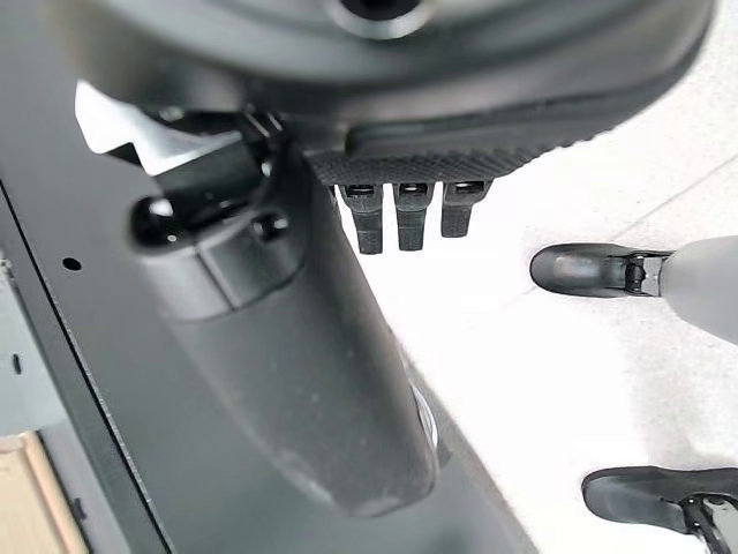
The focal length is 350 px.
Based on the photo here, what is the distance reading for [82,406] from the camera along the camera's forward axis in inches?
8.89

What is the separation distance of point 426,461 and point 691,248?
0.437 m

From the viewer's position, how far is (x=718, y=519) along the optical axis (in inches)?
15.28

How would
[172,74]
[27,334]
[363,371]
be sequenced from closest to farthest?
[172,74] < [363,371] < [27,334]

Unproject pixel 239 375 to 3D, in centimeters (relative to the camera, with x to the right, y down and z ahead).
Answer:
(-2.3, 1.7, 6.5)

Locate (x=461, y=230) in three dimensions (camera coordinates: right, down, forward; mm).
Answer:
(42, -25, 152)

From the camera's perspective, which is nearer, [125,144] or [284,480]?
[125,144]

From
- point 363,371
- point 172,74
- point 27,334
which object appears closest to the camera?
point 172,74

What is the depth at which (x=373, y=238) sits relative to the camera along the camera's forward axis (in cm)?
16.9

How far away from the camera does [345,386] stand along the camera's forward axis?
0.073m

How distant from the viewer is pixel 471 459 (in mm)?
504

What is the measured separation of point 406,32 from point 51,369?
11.40 inches

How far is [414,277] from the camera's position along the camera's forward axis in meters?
0.526

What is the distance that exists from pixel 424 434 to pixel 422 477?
11 mm

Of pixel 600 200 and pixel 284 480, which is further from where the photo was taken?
pixel 600 200

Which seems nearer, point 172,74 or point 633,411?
point 172,74

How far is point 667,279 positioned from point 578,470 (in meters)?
0.274

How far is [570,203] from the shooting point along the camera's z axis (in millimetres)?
453

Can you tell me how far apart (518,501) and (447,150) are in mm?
574

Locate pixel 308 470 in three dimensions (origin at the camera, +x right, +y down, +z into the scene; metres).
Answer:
(-0.013, 0.042, 0.080)

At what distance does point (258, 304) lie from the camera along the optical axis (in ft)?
0.192

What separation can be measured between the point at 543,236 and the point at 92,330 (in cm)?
49.7

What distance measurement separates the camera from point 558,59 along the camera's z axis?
46 mm
